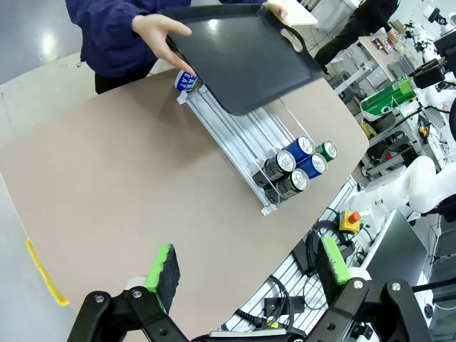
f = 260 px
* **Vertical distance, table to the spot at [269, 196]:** 0.9in
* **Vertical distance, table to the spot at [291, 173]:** 4.8in
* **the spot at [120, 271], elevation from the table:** 0.0in
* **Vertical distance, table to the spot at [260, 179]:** 1.4in
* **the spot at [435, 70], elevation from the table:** 19.3in
